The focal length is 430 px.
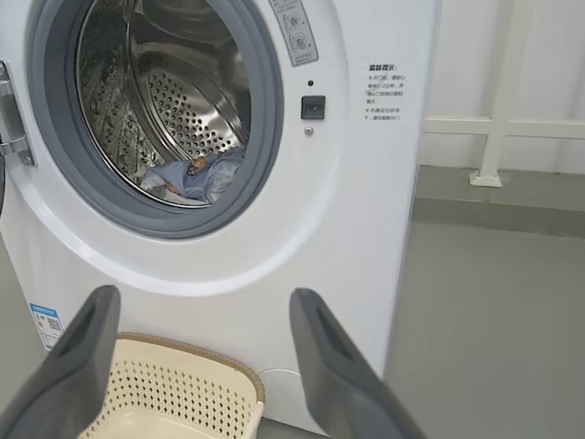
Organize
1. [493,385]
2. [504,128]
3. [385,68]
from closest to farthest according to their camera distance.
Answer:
[385,68] < [493,385] < [504,128]

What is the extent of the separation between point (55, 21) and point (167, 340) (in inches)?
16.76

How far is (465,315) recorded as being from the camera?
859 millimetres

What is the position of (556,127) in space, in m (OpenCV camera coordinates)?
(0.573, -0.204, 1.105)

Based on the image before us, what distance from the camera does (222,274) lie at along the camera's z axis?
1.729 feet

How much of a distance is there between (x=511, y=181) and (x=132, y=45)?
97.9 cm

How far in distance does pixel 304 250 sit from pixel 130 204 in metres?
0.25

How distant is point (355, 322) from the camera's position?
484mm

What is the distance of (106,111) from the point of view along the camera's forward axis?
0.71m

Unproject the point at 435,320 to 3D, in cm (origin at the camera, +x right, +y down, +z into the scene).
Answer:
(24.8, 18.0, 84.4)

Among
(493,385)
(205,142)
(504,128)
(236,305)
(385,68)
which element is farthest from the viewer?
(504,128)

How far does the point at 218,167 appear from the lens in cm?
61.1

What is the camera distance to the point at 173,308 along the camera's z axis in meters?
0.55

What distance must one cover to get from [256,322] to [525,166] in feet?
3.20

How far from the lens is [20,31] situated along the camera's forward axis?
0.44m

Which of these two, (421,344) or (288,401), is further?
(421,344)

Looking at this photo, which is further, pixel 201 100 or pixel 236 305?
pixel 201 100

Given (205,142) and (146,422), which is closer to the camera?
(146,422)

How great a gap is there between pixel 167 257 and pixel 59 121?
0.22 metres

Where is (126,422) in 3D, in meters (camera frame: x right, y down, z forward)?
(-0.241, 0.303, 0.599)

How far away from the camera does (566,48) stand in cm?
107.0

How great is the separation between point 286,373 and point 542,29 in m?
0.95

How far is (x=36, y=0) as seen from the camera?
42.0 cm
